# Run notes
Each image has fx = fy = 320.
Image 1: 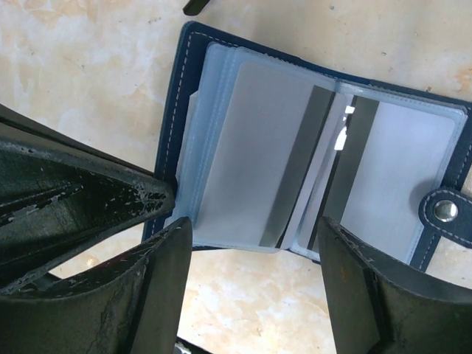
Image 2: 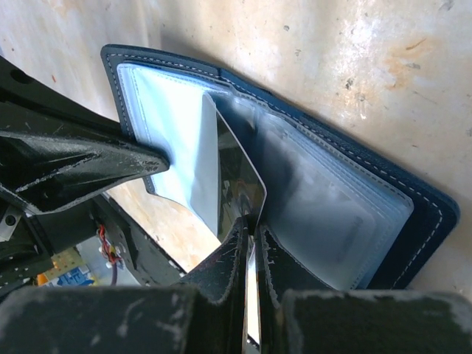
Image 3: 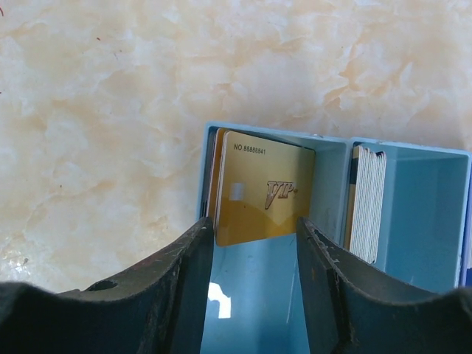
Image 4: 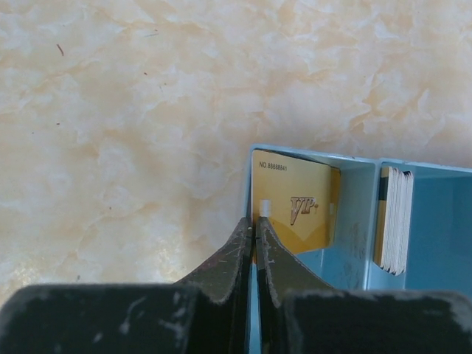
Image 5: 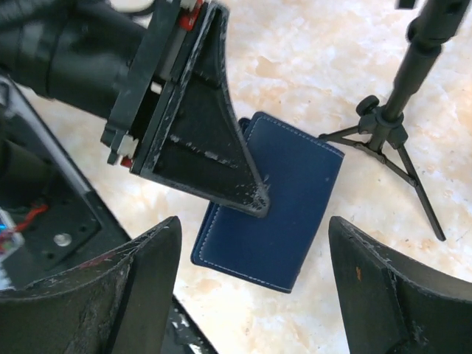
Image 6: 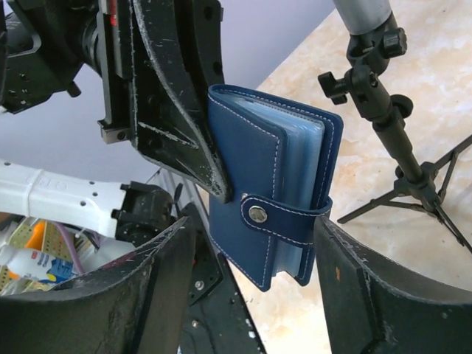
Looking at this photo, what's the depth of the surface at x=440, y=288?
Approximately 0.067 m.
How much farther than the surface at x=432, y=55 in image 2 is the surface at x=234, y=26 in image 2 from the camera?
Approximately 0.047 m.
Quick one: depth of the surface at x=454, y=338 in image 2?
Approximately 0.029 m.
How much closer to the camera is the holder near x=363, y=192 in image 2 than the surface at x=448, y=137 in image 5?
0.217 m.
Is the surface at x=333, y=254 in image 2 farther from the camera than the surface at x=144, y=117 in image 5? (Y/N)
N.
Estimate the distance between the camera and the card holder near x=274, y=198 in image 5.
Approximately 0.204 m.
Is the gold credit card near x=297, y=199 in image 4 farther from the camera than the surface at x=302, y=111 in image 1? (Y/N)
Y.
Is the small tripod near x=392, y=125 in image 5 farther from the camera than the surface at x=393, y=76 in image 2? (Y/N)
Y.
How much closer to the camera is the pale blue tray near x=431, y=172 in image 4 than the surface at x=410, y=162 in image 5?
0.075 m.
